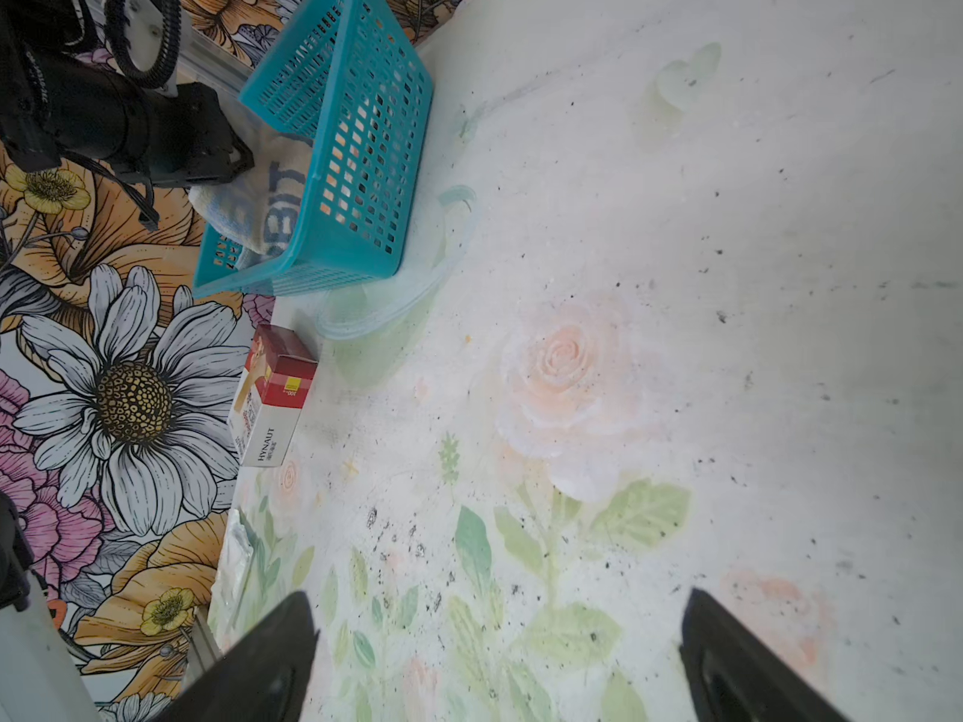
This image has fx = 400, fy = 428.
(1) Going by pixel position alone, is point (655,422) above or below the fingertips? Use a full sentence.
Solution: Point (655,422) appears above the fingertips in the photo.
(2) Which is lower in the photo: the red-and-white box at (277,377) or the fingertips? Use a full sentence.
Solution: The fingertips are lower in the photo.
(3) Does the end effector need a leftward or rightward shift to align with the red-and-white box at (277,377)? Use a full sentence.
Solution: Relative to my fingers, the red-and-white box at (277,377) is on my left.
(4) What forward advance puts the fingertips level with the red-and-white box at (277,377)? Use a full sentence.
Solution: The fingertips would draw even with the red-and-white box at (277,377) after a forward move of 34.4 centimetres.
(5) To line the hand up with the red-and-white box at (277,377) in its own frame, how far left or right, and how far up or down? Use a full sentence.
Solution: To center the red-and-white box at (277,377) on the tool axis, the gripper moves 23.9 centimetres left and 10.9 centimetres down.
